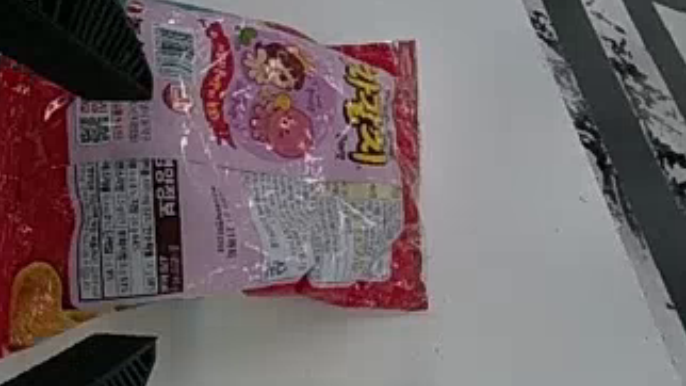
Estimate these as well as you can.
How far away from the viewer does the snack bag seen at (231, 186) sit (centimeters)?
20.7 centimeters
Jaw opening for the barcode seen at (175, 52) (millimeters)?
17 millimeters
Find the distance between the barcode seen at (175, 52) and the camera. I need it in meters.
0.207 meters
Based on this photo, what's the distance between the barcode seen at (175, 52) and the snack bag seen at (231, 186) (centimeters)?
6.6 centimeters
